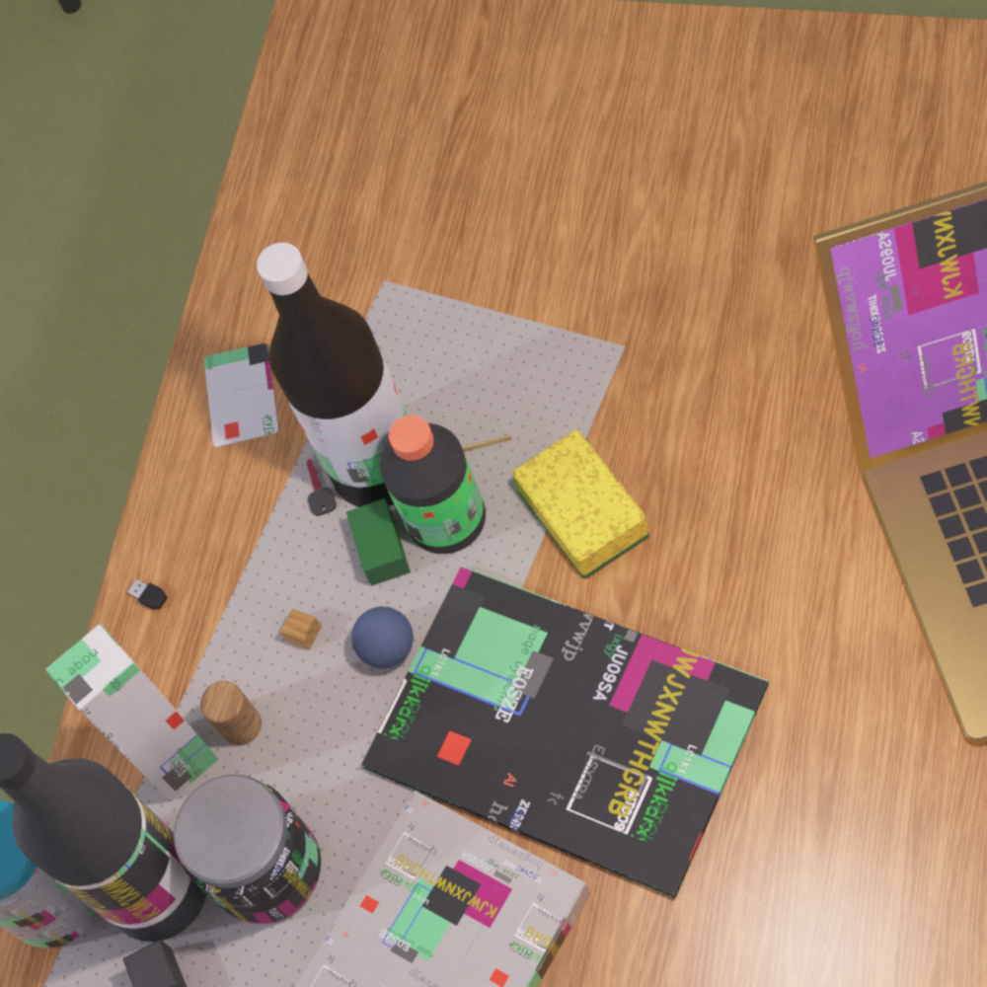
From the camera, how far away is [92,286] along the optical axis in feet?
8.861

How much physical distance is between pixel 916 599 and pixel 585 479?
259 millimetres

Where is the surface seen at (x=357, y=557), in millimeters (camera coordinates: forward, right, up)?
(1606, -105, -49)

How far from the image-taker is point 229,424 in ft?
5.505

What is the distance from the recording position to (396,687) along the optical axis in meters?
1.553

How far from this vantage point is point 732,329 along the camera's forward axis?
1640mm

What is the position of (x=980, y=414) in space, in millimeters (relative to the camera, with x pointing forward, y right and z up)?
(1540, 361, 59)

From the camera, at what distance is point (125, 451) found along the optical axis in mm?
2582

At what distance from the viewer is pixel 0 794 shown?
2.407 metres

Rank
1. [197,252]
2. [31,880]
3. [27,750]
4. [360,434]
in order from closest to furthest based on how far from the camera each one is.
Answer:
[27,750]
[31,880]
[360,434]
[197,252]

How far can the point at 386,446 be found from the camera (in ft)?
5.001

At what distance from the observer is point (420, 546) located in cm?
159.6

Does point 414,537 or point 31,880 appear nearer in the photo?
point 31,880

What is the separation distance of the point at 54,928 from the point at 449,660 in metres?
0.341

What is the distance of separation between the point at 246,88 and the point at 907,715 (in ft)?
5.332

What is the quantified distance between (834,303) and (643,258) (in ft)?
0.848

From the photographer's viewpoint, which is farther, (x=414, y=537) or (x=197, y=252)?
(x=197, y=252)
